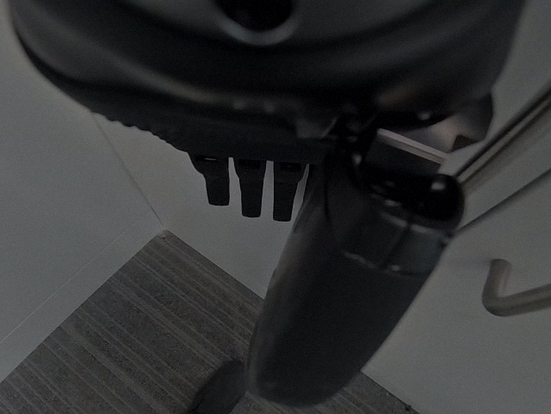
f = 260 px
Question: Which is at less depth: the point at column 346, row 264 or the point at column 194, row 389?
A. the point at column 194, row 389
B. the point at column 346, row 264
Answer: B. the point at column 346, row 264

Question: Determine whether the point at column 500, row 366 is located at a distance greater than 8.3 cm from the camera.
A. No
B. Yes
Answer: B. Yes

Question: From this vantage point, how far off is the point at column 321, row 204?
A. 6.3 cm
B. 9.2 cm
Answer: A. 6.3 cm

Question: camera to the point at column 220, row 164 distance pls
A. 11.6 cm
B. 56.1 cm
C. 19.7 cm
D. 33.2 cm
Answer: A. 11.6 cm

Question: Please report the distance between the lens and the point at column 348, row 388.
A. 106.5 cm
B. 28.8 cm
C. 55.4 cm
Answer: C. 55.4 cm

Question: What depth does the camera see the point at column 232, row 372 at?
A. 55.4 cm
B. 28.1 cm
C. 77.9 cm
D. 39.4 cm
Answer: A. 55.4 cm

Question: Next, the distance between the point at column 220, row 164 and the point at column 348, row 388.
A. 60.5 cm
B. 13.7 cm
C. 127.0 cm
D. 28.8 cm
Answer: A. 60.5 cm

